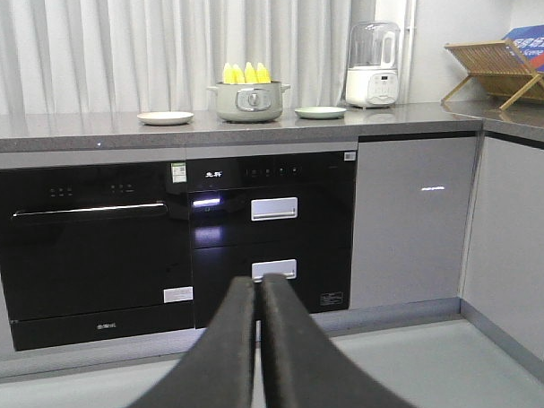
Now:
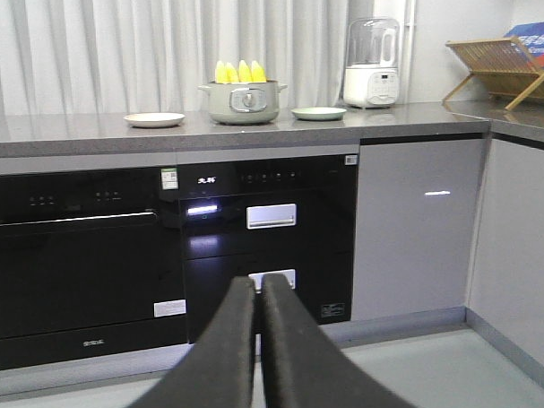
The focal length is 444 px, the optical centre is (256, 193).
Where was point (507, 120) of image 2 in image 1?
[501, 119]
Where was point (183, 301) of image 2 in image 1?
[190, 288]
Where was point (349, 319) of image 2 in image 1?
[347, 308]
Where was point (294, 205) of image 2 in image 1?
[295, 199]
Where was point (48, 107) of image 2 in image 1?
[65, 106]
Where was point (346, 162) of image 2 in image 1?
[345, 158]
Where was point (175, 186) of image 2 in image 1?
[184, 179]
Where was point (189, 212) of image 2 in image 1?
[197, 204]
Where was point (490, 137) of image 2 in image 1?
[483, 135]
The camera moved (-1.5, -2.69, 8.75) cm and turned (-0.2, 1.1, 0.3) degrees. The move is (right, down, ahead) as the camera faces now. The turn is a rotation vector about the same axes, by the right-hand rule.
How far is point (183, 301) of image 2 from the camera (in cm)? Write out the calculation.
In image 1: (190, 288)
Lens distortion: small
Corrected for the turn = (190, 288) rotated by (0.2, -1.1, -0.3) degrees = (182, 287)
Disparity in y = 287 - 301 = -14 px
Pixels from centre = 287 - 193 = 94 px
Depth = (focal length · move down - pixels from centre · move ahead) / disparity = (444 · (-2.69) - 94 · 8.75) / (-14) = (-1194.36 - 822.5) / (-14) = -2016.86 / (-14) = 144.1 cm
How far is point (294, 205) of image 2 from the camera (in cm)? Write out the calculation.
In image 1: (295, 199)
Lens distortion: small
Corrected for the turn = (295, 199) rotated by (0.2, -1.1, -0.3) degrees = (286, 197)
Disparity in x = 286 - 294 = -8 px, too small to triangulate
Estimated depth ≈ 146.3 cm
